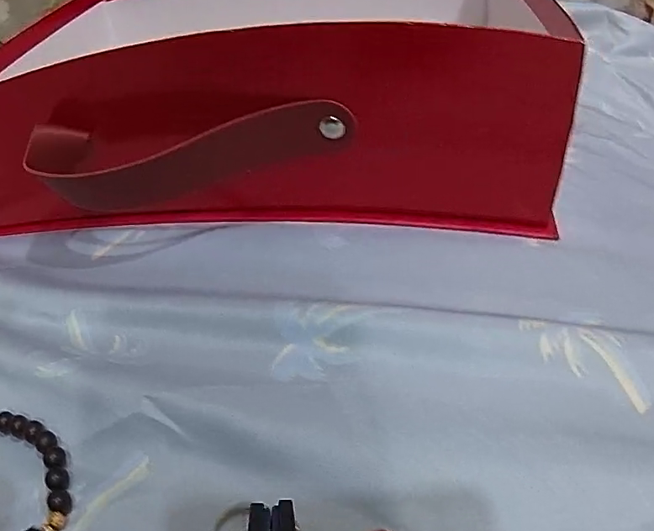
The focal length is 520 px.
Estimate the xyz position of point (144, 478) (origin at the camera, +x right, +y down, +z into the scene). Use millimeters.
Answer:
(-53, 61, 136)

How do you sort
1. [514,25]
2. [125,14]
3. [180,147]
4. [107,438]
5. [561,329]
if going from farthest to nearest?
[125,14], [514,25], [180,147], [561,329], [107,438]

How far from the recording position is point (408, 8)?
1.253 feet

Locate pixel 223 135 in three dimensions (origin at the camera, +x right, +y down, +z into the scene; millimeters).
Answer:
(-39, -52, 196)

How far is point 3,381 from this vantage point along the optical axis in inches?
6.67

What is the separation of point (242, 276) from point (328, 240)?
4.0 centimetres

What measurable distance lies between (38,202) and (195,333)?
0.142 metres

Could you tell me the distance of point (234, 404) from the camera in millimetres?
155

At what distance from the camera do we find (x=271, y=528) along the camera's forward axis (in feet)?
0.329

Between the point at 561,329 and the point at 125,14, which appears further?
the point at 125,14

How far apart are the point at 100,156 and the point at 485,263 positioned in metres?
0.174

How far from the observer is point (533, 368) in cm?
15.9

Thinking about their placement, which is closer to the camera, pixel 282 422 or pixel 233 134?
pixel 282 422

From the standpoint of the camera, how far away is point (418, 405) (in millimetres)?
151

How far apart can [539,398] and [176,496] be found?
114 millimetres

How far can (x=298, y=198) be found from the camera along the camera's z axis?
23.2cm

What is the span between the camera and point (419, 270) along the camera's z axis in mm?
203

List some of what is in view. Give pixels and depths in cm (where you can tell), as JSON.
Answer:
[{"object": "silver ring", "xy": [219, 526]}, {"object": "open red box", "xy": [438, 106], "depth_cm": 19.1}]
